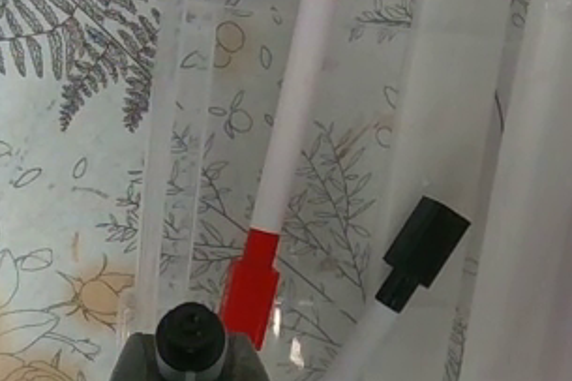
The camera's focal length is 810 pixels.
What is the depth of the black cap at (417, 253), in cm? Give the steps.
Actual size ≈ 3.2 cm
Edge pixels: (385, 303), (447, 209)
Apparent size = √((447 − 385)² + (303 − 209)²) = 113 px
Depth = focal length × actual size / apparent size = 810 × 3.2 / 113 = 22.9 cm
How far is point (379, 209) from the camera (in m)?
0.250
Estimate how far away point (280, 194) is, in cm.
22.8
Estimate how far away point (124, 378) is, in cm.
11.7
